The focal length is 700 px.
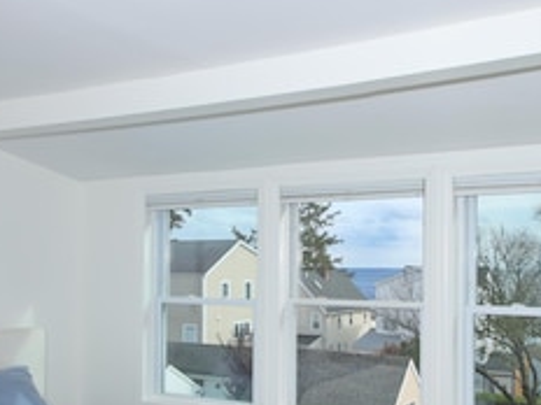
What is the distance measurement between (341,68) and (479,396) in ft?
6.85

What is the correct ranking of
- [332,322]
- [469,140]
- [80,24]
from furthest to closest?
[332,322] > [469,140] > [80,24]

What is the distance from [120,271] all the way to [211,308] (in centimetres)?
72

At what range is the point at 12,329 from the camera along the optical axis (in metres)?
4.53

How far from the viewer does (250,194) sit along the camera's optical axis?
15.0 ft

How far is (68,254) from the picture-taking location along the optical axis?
16.8 feet

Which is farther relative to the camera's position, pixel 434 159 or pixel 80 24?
pixel 434 159

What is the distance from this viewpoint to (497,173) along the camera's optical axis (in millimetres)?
3684

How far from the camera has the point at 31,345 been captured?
4546 millimetres

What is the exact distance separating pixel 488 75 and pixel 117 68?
1570 mm

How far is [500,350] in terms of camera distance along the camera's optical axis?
375cm

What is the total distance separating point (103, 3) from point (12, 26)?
0.45 metres

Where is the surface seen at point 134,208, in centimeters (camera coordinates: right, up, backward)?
(-95, -6, -501)

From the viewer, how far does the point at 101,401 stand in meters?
5.03

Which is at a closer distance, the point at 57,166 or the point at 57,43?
the point at 57,43

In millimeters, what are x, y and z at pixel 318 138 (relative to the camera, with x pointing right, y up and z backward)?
(272, 341, -3917)

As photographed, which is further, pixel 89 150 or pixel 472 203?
pixel 89 150

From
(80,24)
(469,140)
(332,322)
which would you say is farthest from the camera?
(332,322)

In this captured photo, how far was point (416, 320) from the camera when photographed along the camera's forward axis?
13.2 ft

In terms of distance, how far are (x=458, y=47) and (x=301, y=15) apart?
56 cm

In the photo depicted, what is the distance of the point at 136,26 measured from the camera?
104 inches

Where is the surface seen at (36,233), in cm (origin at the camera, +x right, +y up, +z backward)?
(-159, -23, -486)

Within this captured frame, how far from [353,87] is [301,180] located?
1.57m
